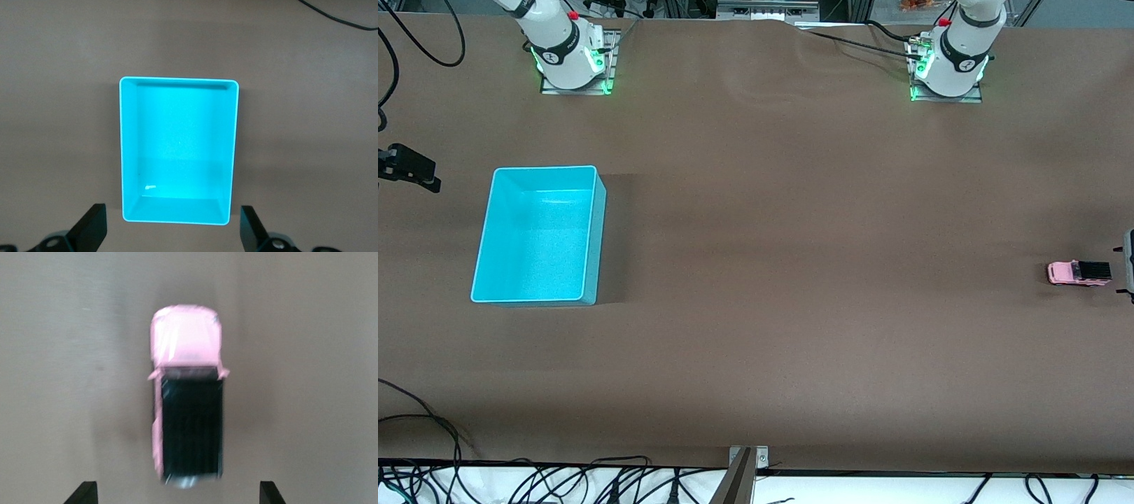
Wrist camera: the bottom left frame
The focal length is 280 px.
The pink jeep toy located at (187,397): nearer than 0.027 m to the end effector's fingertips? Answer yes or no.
No

